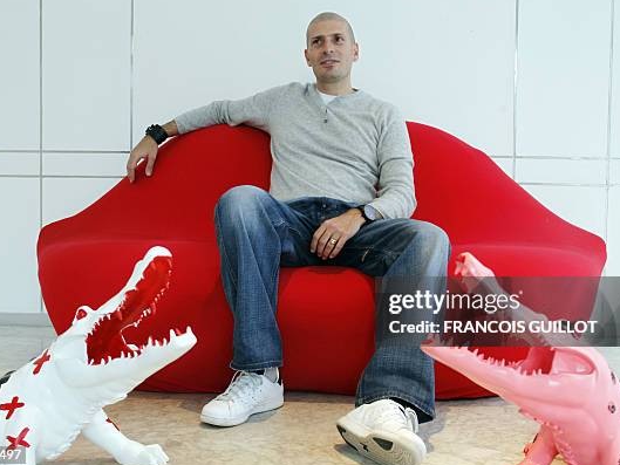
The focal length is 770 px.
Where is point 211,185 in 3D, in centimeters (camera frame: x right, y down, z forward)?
(-33, -16, 257)

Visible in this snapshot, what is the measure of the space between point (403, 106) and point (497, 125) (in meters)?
0.40

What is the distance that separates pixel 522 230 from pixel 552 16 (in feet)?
3.98

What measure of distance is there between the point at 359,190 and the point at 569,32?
57.3 inches

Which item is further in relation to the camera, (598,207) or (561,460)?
(598,207)

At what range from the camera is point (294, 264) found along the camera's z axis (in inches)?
80.4

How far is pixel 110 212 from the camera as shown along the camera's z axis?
2.46 meters

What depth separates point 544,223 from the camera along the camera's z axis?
243 centimetres

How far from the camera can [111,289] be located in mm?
1988

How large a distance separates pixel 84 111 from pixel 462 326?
2103 mm

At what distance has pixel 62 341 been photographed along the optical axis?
1.35m

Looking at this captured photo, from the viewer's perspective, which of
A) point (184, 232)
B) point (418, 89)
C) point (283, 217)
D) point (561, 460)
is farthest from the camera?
point (418, 89)

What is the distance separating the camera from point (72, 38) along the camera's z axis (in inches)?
127

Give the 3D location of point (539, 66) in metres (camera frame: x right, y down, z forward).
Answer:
(0.95, -0.69, 3.18)

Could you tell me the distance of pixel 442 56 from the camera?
3.17 meters

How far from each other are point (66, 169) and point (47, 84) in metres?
0.36

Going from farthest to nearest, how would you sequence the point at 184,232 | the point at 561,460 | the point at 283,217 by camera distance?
the point at 184,232 > the point at 283,217 > the point at 561,460

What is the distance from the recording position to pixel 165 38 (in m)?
3.21

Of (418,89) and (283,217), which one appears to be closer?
(283,217)

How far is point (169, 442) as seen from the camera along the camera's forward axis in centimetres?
164

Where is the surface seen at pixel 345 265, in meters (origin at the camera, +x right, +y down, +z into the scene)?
(0.09, 0.09, 2.04)

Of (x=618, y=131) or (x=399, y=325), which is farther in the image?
(x=618, y=131)

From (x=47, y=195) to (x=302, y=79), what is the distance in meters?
1.19
